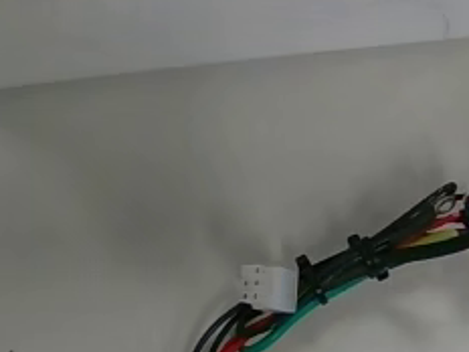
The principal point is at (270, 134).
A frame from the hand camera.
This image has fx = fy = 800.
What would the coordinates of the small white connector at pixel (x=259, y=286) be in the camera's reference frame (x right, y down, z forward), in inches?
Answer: (-0.1, 2.0, 10.4)
